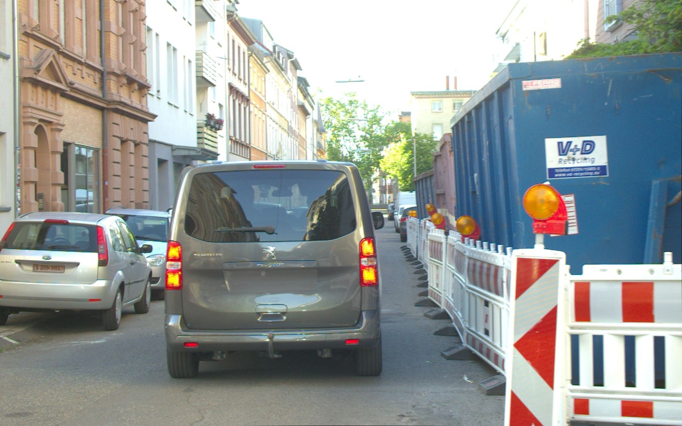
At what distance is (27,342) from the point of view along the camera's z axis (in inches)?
559

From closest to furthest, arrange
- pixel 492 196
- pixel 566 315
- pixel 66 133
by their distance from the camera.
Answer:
pixel 566 315, pixel 492 196, pixel 66 133

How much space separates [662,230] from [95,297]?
8.25 meters

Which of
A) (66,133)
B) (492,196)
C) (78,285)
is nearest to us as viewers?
(492,196)

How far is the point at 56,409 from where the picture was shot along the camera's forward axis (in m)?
8.97

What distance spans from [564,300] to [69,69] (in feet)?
66.6

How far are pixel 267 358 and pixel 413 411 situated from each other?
1.41m

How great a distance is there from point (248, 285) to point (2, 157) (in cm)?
1469

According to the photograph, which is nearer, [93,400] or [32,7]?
[93,400]

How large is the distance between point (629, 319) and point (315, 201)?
3.12 meters

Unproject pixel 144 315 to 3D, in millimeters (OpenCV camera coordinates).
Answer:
(-2810, 1527, 17605)

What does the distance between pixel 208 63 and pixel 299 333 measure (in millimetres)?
38837

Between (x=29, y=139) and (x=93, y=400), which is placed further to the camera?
(x=29, y=139)

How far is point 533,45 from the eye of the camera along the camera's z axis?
234 ft

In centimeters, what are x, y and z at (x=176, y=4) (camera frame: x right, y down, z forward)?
(-540, -675, 4038)

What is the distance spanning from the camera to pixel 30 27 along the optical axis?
23.9 metres

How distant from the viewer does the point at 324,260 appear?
32.0 feet

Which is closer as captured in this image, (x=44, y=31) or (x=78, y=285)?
(x=78, y=285)

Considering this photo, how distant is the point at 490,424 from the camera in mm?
8430

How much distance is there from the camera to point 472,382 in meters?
10.5

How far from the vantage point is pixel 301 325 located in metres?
9.75

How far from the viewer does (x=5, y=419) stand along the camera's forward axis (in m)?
8.63

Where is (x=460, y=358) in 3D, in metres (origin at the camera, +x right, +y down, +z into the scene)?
(1.17, 1.43, 11.73)
